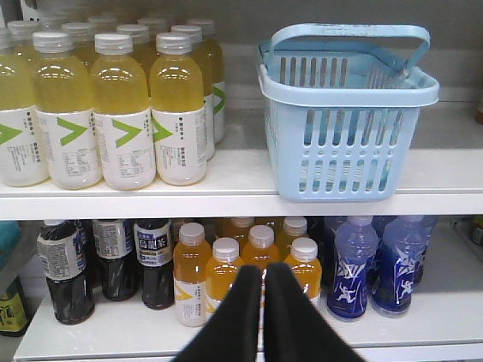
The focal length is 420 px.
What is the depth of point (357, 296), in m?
0.731
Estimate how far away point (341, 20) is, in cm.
79.2
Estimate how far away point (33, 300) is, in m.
1.006
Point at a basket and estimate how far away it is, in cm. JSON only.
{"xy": [345, 98], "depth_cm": 43.4}
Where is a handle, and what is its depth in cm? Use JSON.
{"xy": [311, 29], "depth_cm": 41.8}
